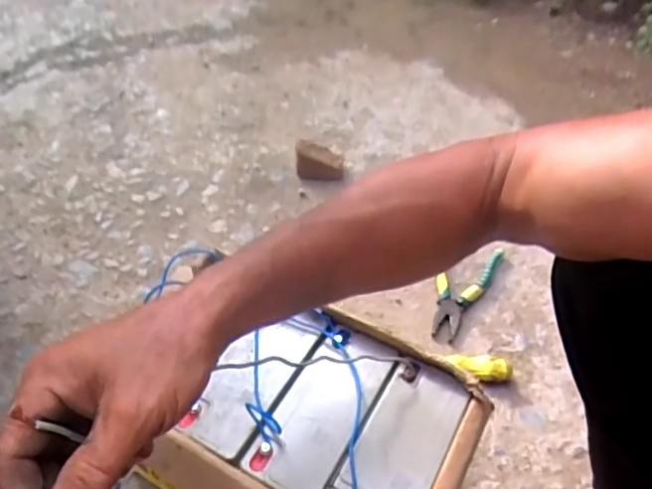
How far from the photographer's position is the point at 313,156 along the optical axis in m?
1.010

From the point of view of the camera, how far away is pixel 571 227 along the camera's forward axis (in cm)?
32.6

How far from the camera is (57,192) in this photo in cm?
99.3

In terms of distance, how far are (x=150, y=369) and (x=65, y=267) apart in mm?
667

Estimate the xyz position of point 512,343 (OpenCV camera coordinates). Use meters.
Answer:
(0.262, 0.139, 0.786)

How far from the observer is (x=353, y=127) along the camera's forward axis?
1.127 metres

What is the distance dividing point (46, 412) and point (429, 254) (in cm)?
25.0

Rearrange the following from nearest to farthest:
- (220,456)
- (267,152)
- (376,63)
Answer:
(220,456) → (267,152) → (376,63)

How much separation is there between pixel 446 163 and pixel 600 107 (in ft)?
3.231

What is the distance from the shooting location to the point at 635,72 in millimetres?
1219

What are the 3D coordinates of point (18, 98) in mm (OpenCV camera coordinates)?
(-659, -312, 1198)

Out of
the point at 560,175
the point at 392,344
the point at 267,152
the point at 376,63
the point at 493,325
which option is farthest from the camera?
the point at 376,63

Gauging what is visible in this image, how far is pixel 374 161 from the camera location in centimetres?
106.0

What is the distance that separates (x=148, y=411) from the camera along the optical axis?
271 mm

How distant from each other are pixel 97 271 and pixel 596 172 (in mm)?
753

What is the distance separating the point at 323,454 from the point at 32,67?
47.13 inches

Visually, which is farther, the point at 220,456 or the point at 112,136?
the point at 112,136

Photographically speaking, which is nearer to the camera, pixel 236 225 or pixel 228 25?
pixel 236 225

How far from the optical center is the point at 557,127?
366 millimetres

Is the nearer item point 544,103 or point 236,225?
point 236,225

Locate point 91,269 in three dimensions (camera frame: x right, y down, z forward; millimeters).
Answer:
(-363, 39, 866)

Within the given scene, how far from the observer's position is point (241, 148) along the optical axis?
1.097 m

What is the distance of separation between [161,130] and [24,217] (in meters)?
0.313
